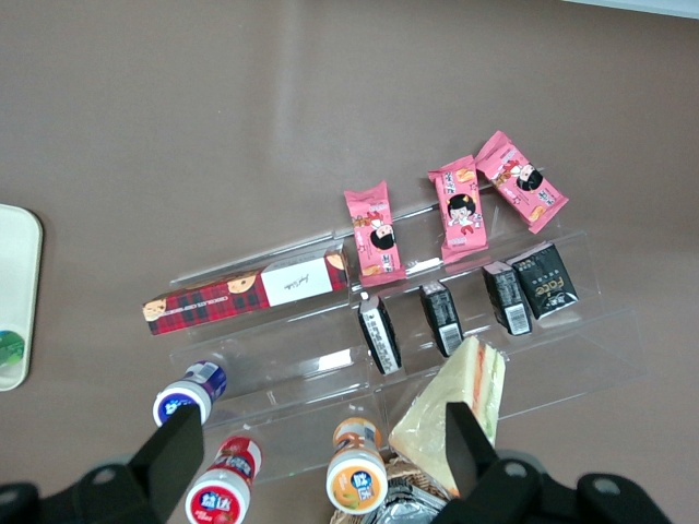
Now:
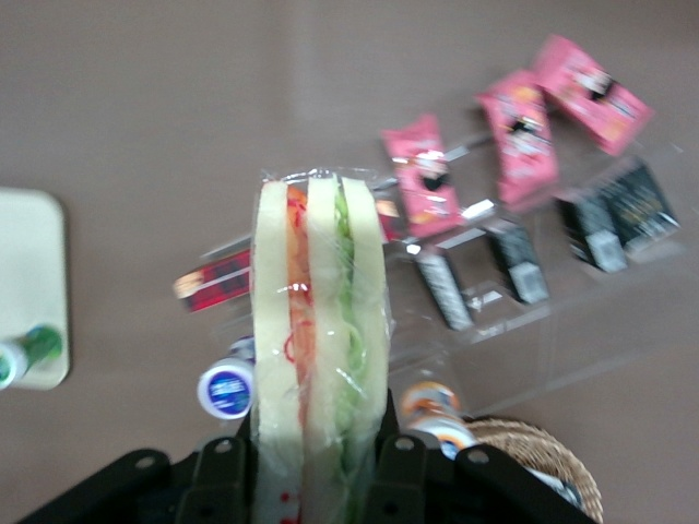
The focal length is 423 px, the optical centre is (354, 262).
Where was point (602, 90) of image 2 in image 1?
[527, 178]
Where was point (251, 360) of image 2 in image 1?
[204, 385]
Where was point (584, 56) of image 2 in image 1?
[516, 150]
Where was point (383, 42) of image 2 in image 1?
[353, 113]
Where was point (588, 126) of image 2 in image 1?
[515, 207]
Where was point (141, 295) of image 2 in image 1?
[107, 311]
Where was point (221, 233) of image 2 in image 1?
[190, 262]
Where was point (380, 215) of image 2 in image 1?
[329, 266]
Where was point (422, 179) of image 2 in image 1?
[373, 238]
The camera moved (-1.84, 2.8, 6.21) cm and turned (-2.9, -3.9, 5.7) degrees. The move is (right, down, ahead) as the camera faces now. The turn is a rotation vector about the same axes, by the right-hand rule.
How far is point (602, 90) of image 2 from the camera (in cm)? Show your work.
Same point in image 1: (527, 178)
Lens distortion: small
With the camera's turn undone = (527, 178) rotated by (2.9, 3.9, -5.7) degrees = (553, 134)
Disparity in x = 553 - 602 = -49 px
Pixels from centre = 553 - 354 = 199 px
Depth = (focal length * move right - pixels from centre * move ahead) / disparity = (423 * (-1.84) - 199 * 6.21) / (-49) = (-778.32 - 1235.79) / (-49) = -2014.11 / (-49) = 41.1 cm
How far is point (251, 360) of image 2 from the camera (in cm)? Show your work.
Same point in image 1: (204, 385)
Lens distortion: small
With the camera's turn undone = (204, 385) rotated by (2.9, 3.9, -5.7) degrees = (249, 372)
Disparity in y = 372 - 360 = 12 px
Pixels from centre = 372 - 262 = 110 px
Depth = (focal length * move down - pixels from centre * move ahead) / disparity = (423 * 2.8 - 110 * 6.21) / 12 = (1184.4 - 683.1) / 12 = 501.3 / 12 = 41.8 cm
